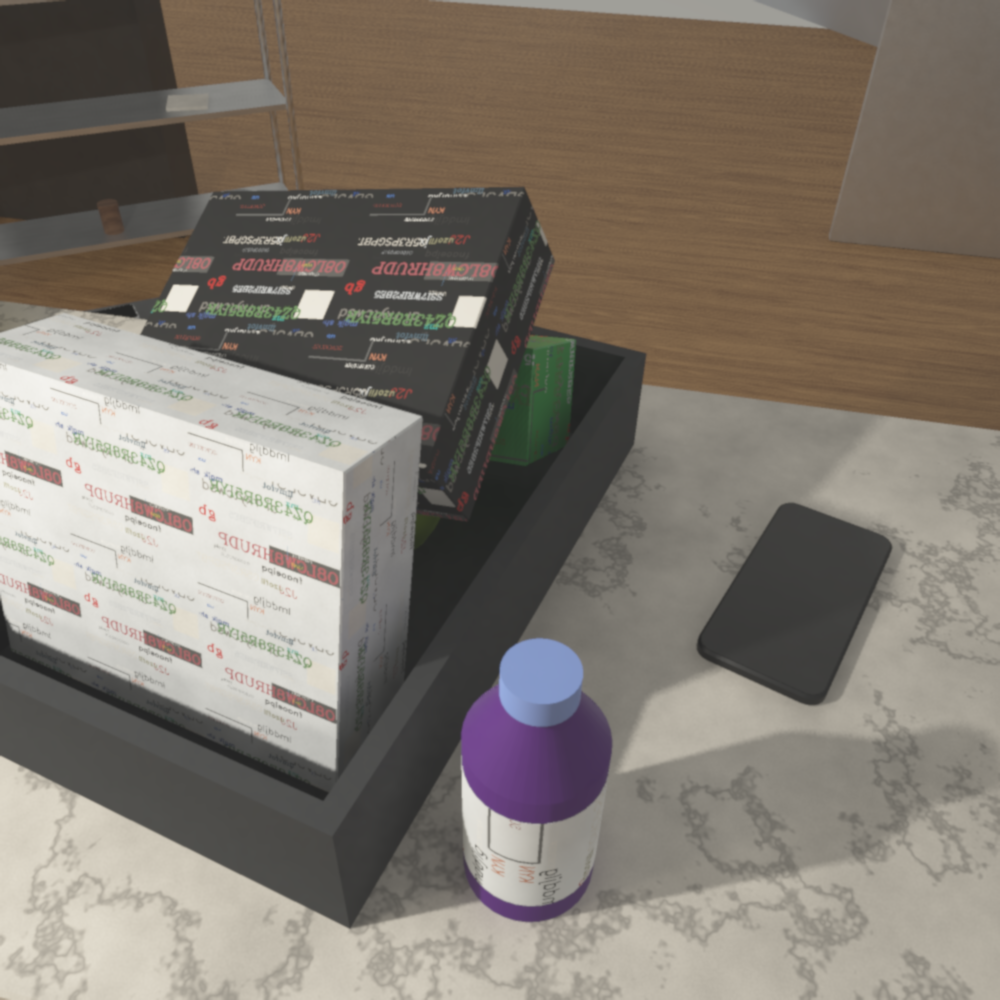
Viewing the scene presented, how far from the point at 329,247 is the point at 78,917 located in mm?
347

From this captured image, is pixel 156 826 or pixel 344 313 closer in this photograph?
pixel 156 826

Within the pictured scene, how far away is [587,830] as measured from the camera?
0.37 m

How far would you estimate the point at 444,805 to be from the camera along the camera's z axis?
1.446 feet

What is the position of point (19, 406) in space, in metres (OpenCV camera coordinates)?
(-0.209, -0.041, 0.404)

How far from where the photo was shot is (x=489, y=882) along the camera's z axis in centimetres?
38.8

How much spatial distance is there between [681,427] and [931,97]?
2025mm

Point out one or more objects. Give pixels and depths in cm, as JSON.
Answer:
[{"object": "bottle", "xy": [533, 784], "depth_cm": 33.8}, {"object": "phone", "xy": [796, 603], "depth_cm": 53.3}]

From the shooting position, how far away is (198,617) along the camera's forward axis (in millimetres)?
413

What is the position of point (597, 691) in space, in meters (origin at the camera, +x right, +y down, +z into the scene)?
(0.052, 0.102, 0.493)

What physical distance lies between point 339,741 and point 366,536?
3.93 inches

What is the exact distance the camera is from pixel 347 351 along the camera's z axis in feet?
1.54

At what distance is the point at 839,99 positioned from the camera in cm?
343.8

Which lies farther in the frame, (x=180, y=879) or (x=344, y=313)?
(x=344, y=313)

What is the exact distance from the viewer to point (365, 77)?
139.61 inches

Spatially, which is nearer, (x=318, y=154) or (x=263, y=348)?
(x=263, y=348)

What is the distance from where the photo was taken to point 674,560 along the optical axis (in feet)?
1.87

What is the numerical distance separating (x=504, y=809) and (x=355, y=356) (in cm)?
23.4
